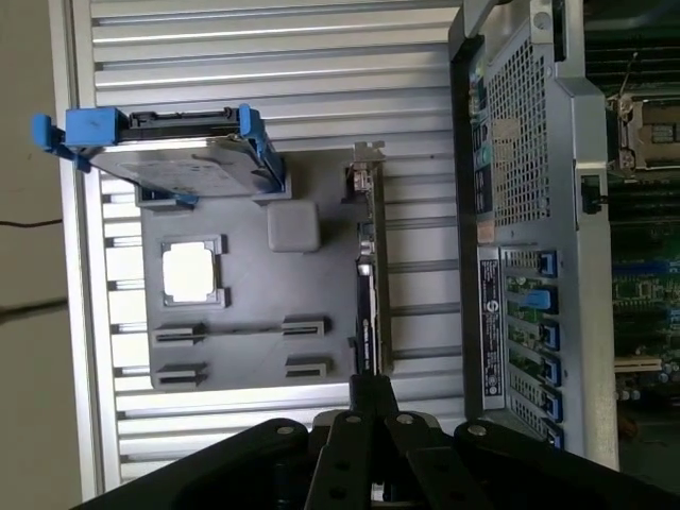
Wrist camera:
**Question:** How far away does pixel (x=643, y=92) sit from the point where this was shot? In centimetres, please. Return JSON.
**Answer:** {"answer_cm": 35.6}

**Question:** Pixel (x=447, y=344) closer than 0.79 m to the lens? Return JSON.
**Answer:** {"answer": true}

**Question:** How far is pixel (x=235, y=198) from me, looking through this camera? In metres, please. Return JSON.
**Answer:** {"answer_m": 0.371}

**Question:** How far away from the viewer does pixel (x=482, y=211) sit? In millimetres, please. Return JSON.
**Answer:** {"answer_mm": 341}

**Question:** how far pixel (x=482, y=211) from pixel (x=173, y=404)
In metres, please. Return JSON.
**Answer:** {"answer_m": 0.320}

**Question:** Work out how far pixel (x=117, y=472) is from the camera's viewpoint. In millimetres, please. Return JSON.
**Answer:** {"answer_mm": 383}

